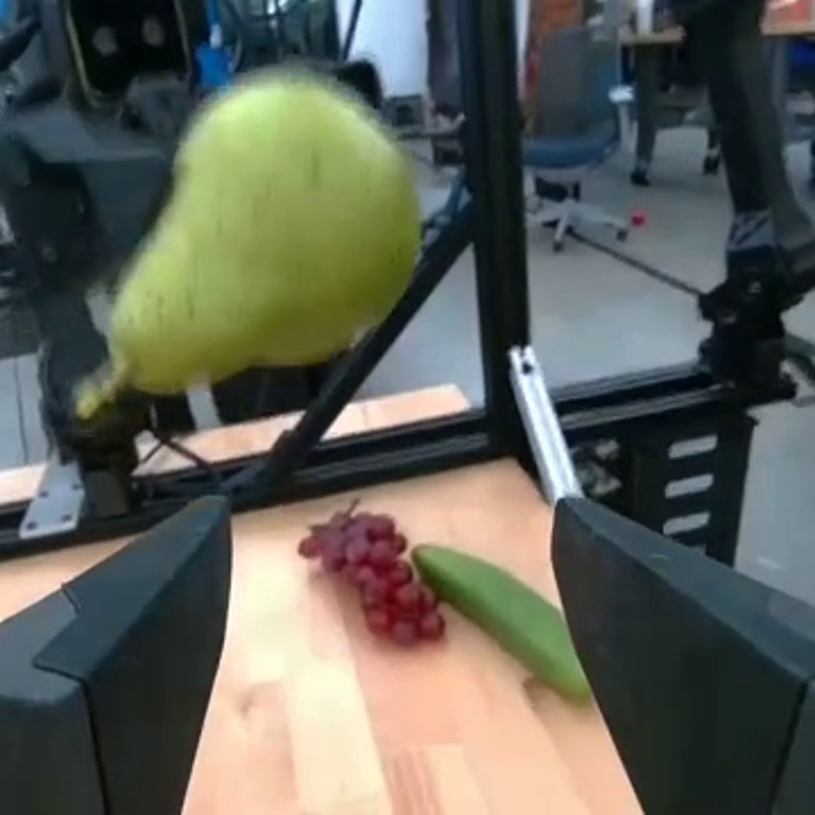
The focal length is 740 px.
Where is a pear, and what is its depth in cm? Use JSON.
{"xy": [272, 238], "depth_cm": 18.2}
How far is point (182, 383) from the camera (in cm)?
19.2
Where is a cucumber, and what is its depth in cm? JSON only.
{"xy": [503, 616], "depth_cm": 45.7}
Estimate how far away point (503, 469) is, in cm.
66.6
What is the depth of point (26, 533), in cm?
64.1
